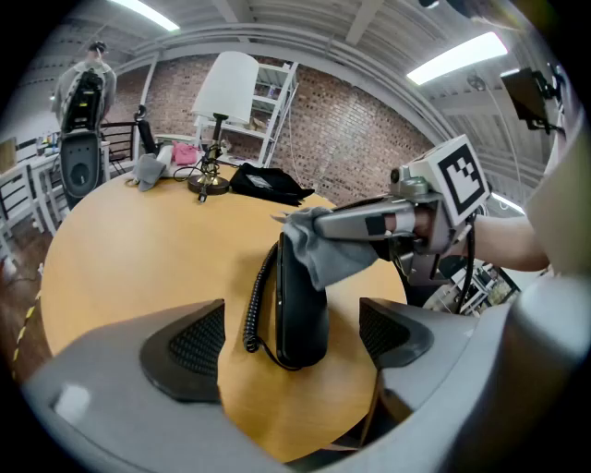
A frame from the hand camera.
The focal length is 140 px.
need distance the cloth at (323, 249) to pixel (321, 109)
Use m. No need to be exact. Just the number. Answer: 2.7
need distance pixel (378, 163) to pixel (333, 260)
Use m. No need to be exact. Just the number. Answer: 3.0
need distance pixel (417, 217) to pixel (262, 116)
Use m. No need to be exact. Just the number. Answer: 2.7
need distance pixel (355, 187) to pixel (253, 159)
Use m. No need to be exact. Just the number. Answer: 2.0
